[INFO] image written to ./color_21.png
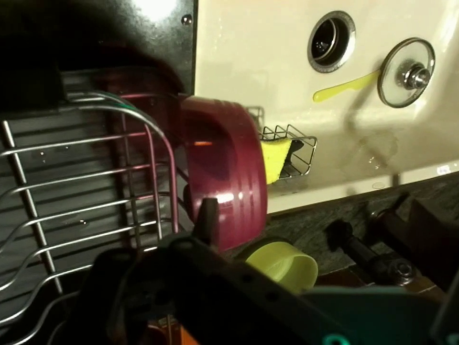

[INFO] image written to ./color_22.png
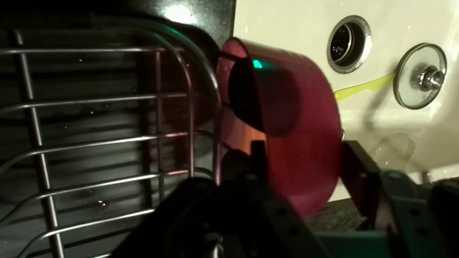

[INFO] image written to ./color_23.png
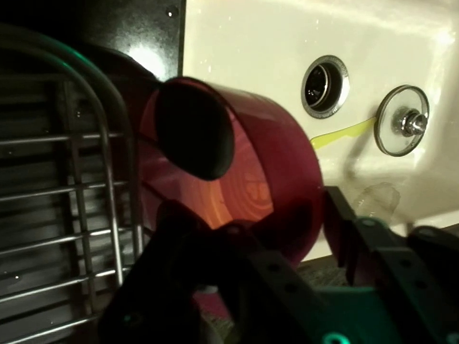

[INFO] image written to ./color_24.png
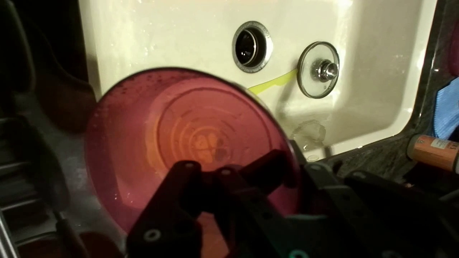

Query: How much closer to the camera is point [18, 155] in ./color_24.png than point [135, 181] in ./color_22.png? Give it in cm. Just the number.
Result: 6.7
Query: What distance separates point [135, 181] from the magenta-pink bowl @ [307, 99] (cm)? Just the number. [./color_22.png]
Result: 15.7
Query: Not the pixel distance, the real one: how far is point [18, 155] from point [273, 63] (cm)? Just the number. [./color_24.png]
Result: 54.5
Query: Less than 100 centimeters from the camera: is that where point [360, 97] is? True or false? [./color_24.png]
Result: True.
